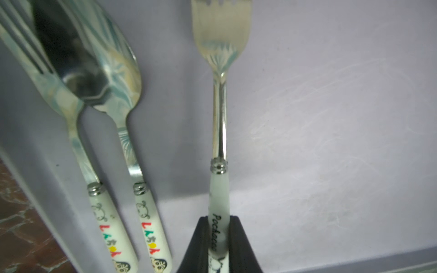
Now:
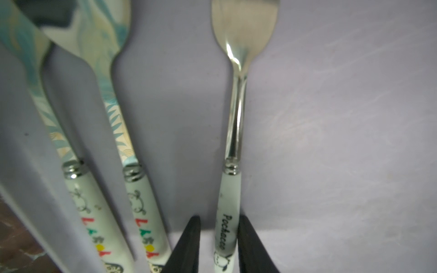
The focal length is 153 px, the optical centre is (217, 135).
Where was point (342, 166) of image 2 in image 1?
[288, 172]
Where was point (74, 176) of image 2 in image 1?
[95, 194]
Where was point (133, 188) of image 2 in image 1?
[141, 199]
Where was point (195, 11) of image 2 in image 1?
[182, 83]
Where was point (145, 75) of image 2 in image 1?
[149, 121]
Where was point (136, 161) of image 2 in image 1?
[142, 179]
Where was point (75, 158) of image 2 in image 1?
[97, 181]
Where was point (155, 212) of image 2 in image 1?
[156, 216]
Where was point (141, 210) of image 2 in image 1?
[146, 215]
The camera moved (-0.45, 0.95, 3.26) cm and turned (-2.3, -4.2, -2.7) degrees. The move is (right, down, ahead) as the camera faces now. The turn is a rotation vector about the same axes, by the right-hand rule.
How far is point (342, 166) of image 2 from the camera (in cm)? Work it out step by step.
Match in image 1: (288, 172)
Lens distortion: small
Corrected for the turn = (288, 172) rotated by (2.3, 4.2, 2.7) degrees = (300, 170)
Shift in x = 300 - 342 = -42 px
Pixels from centre = 300 - 217 = 83 px
Depth = (focal length * move right - pixels from centre * move ahead) / shift = (153 * (-0.45) - 83 * 3.26) / (-42) = (-68.85 - 270.58) / (-42) = -339.43 / (-42) = 8.1 cm
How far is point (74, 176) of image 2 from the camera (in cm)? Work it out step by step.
Match in image 1: (95, 194)
Lens distortion: small
Corrected for the turn = (95, 194) rotated by (2.3, 4.2, 2.7) degrees = (112, 179)
Shift in x = 112 - 74 = 38 px
Pixels from centre = 112 - 217 = -105 px
Depth = (focal length * move right - pixels from centre * move ahead) / shift = (153 * (-0.45) - (-105) * 3.26) / 38 = (-68.85 - (-342.3)) / 38 = 273.45 / 38 = 7.2 cm
